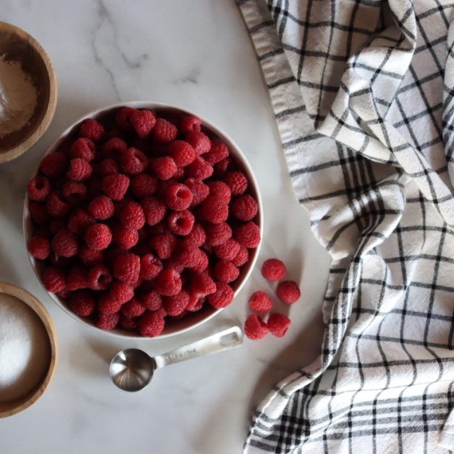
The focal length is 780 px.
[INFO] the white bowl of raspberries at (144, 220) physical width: 0.192 m
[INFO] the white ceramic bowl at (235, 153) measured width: 0.197 m
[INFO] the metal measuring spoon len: 0.124 m
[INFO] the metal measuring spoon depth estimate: 0.700 m
